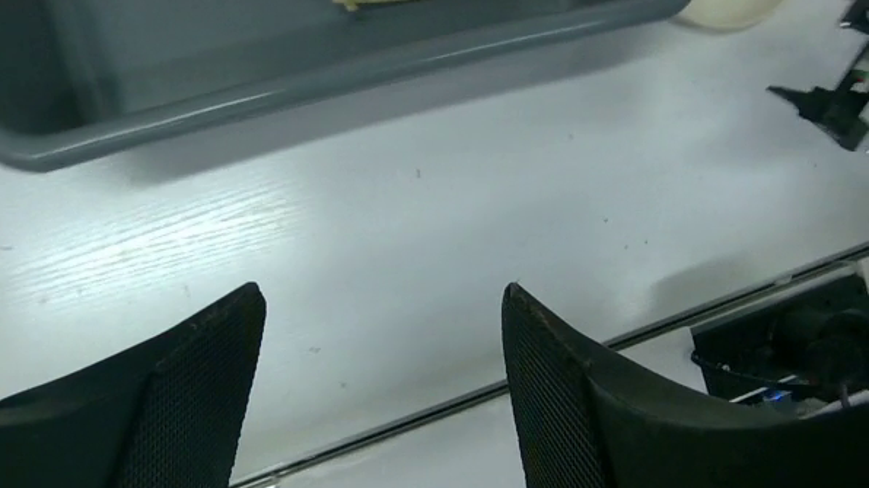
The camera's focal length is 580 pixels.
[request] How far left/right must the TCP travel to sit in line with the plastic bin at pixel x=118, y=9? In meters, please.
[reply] left 0.235
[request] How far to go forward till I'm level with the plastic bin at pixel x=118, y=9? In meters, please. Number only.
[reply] 0.359
